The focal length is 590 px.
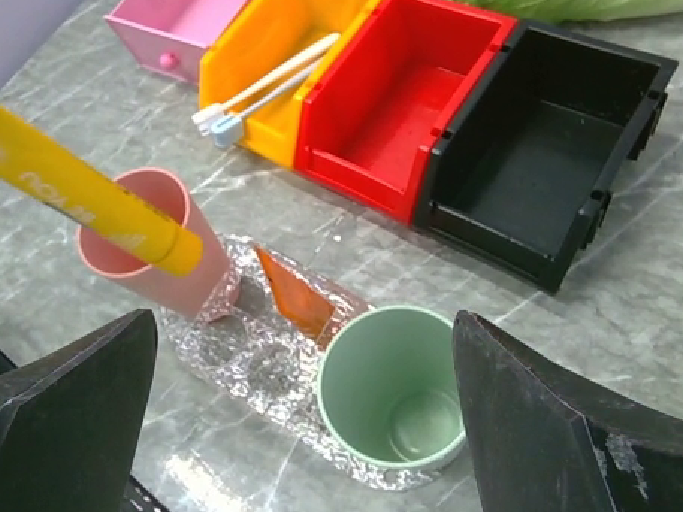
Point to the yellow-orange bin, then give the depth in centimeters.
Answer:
(280, 39), 58.7 centimeters

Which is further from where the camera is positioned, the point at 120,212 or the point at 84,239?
the point at 84,239

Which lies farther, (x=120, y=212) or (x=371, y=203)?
(x=371, y=203)

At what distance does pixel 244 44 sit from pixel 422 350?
0.347 metres

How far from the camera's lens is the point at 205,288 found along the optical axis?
44.8 cm

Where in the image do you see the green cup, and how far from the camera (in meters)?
(398, 387), 0.412 meters

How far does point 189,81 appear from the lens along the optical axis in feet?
2.097

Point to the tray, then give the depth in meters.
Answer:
[259,372], 0.472 meters

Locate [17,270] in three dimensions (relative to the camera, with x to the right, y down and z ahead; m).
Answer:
(-0.330, 0.015, 0.584)

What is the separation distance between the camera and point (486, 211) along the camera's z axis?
484 mm

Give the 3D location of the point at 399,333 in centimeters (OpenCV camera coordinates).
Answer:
(3.4, 4.6, 35.2)

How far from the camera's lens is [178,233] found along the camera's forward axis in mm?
341

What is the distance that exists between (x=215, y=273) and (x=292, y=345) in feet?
0.280

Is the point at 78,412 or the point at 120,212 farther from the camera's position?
the point at 120,212

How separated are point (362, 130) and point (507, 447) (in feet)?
1.555

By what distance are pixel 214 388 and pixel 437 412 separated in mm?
181

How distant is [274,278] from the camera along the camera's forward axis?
1.140ft

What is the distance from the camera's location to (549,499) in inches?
3.37

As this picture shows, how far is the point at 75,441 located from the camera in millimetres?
101

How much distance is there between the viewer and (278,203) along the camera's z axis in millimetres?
542
